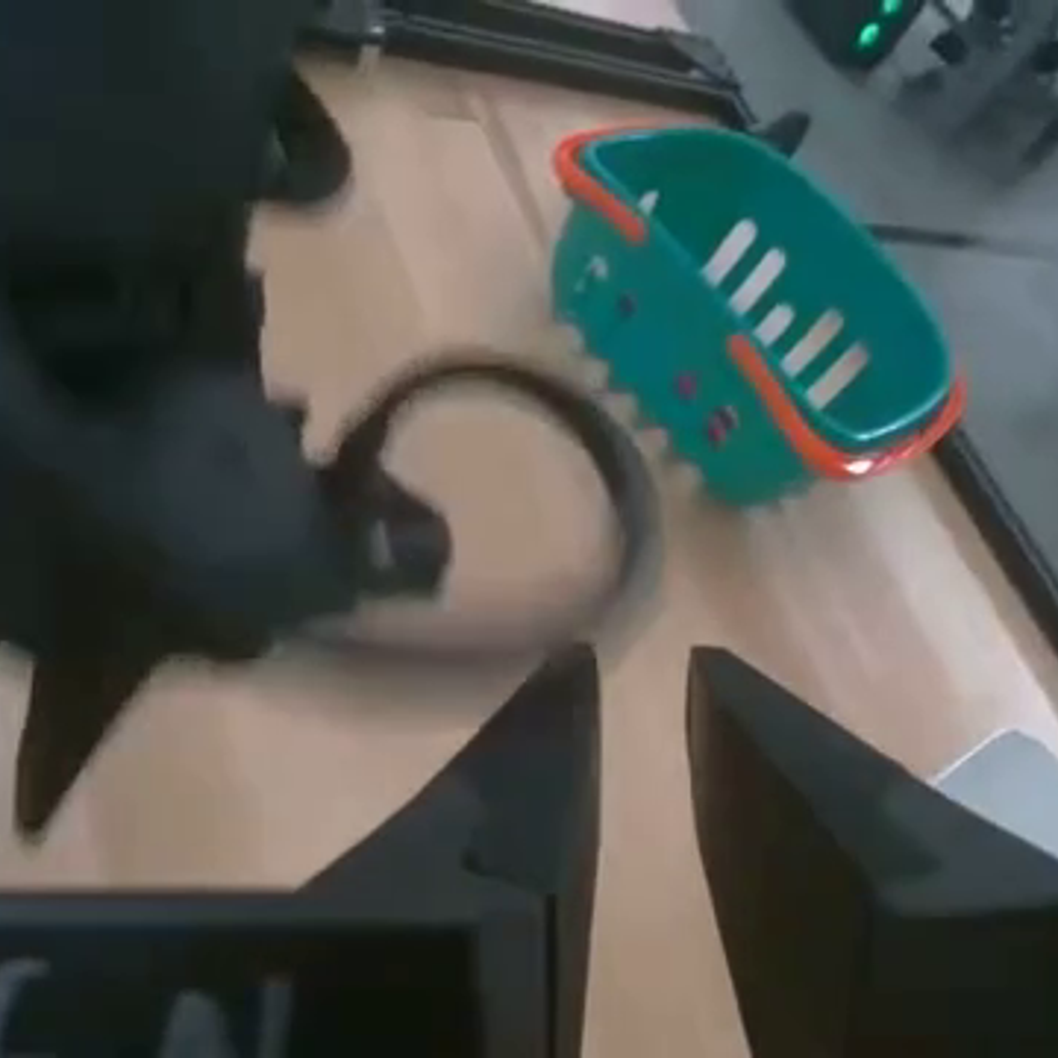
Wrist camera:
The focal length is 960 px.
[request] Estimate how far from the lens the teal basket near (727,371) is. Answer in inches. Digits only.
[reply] 18.2
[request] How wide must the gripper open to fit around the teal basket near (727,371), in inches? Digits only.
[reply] 8.9
